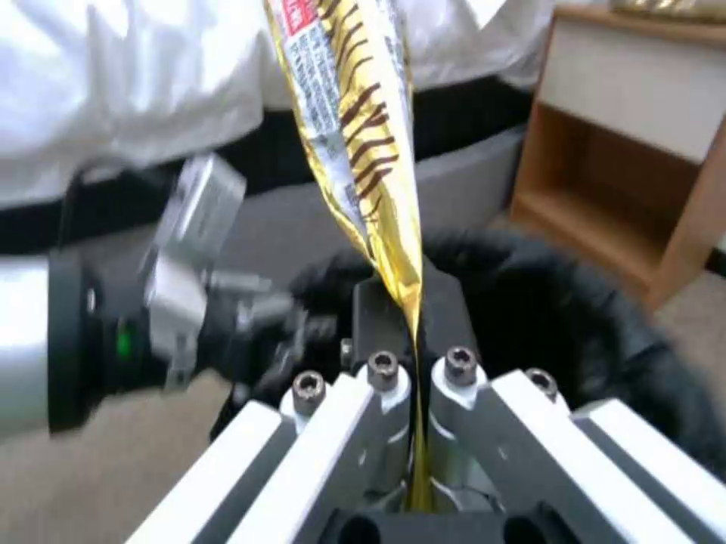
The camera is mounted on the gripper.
Q1. camera to point <191, 334> distance pls
(a) 364 mm (b) 621 mm (c) 213 mm
A1. c

Q2. camera to point <12, 131> distance pls
(a) 810 mm (b) 456 mm (c) 1437 mm (d) 257 mm
A2. b

Q3. camera to point <498, 219> distance pls
(a) 1093 mm (b) 537 mm
A3. a

Q4. camera to point <657, 32> distance pls
(a) 224 mm (b) 330 mm (c) 715 mm (d) 485 mm
A4. c

Q5. camera to point <138, 196> distance pls
(a) 624 mm (b) 302 mm
A5. a

